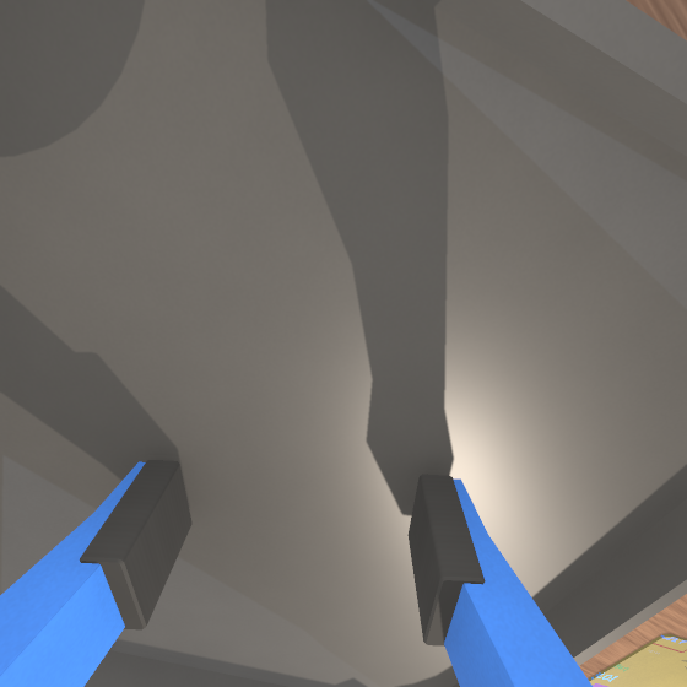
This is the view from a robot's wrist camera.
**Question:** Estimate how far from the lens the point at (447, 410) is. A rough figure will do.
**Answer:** About 93 mm

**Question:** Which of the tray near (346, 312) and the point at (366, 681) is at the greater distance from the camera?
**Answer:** The point at (366, 681)

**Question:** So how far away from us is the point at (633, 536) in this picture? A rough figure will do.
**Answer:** About 114 mm

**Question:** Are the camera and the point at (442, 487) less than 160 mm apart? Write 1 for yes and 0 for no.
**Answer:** 1

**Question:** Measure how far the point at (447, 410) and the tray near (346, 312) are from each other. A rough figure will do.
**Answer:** About 37 mm

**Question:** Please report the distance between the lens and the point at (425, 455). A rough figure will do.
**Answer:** About 100 mm

